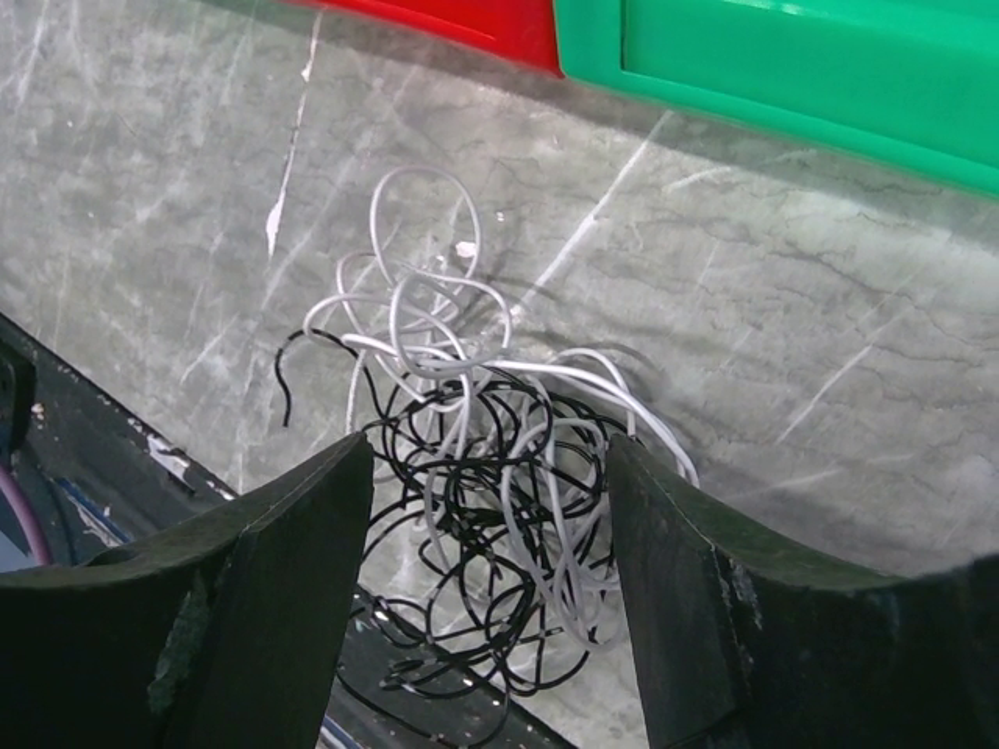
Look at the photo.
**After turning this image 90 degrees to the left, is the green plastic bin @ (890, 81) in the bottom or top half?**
Top.

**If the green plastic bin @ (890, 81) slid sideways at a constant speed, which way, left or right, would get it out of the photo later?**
Left.

